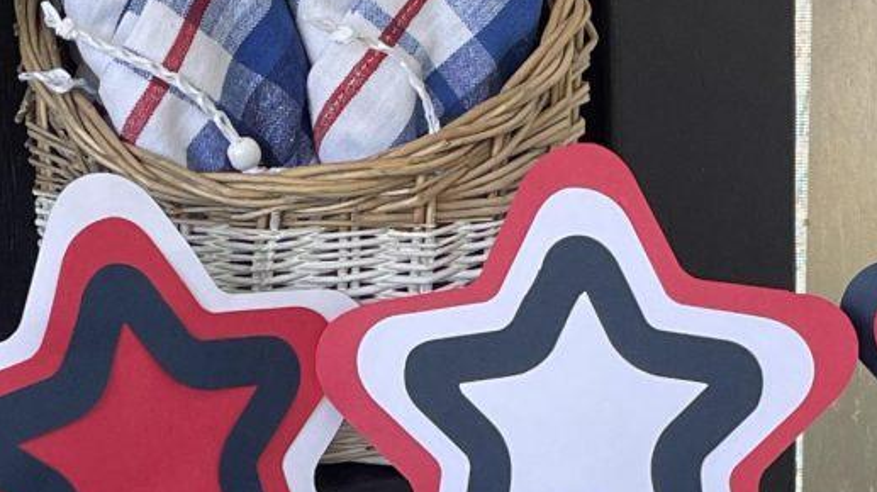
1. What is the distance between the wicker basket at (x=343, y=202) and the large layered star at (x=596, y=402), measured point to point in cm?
12.3
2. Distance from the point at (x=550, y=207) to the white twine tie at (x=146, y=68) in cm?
15.0
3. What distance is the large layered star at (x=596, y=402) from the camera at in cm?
88.0
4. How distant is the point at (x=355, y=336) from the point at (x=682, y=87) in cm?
24.0
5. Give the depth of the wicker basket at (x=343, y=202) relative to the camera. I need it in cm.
94.2
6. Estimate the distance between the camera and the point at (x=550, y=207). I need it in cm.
86.9
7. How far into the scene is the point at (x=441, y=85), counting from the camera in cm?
95.0
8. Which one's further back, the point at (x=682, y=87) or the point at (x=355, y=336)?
point at (x=682, y=87)
